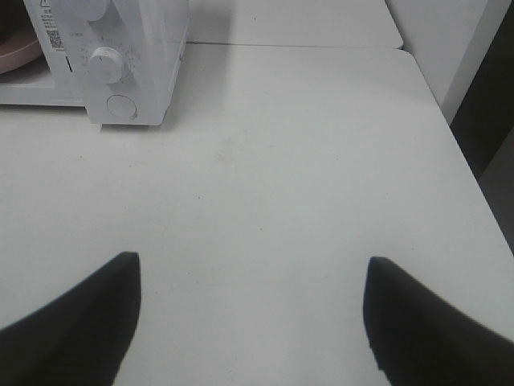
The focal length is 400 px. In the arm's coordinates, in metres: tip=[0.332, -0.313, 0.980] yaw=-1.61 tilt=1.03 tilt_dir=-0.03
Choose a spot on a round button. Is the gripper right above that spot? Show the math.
Round button: pixel (121, 107)
Spot straight below the gripper: below the image
Offset right in the image ≈ -0.163 m
Offset up in the image ≈ 0.334 m
Image right, in the arm's axes = (cos(yaw), sin(yaw)) = (cos(-1.61), sin(-1.61)) = (-0.039, -0.999)
Image up, in the arm's axes = (-sin(yaw), cos(yaw)) = (0.999, -0.039)
Move = offset right × image right + offset up × image up = -0.163 × (-0.039, -0.999) + 0.334 × (0.999, -0.039) = (0.340, 0.150) m
New position = tip + move = (0.332, -0.313) + (0.340, 0.150) = (0.672, -0.163) m
Distance to move = √(0.340² + 0.150²) = 0.372 m
Lined up (within 0.02 m)? 0.372 ≥ 0.02, so no
